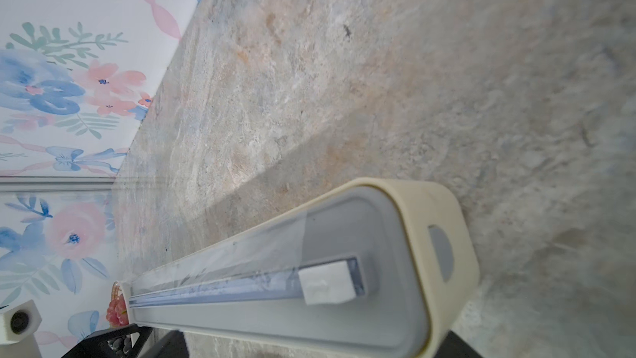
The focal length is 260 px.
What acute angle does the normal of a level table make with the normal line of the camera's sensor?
43 degrees

